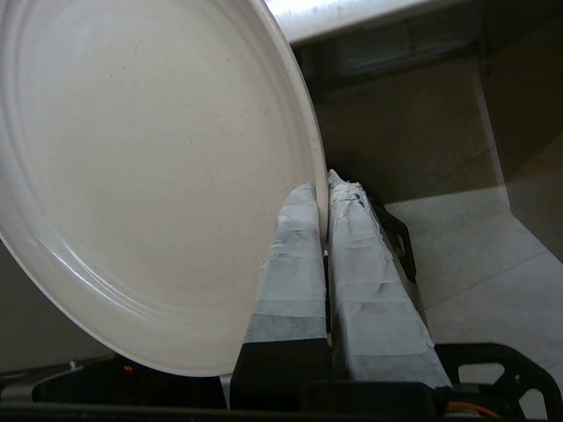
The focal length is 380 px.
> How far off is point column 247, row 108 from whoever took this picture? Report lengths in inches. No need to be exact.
6 inches
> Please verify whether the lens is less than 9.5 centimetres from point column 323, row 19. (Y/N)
N
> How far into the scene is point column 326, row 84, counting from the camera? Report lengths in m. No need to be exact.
1.00 metres
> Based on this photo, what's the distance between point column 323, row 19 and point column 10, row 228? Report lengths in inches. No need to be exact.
8 inches
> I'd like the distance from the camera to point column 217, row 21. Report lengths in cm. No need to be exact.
13 centimetres
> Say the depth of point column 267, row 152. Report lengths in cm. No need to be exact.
15 centimetres
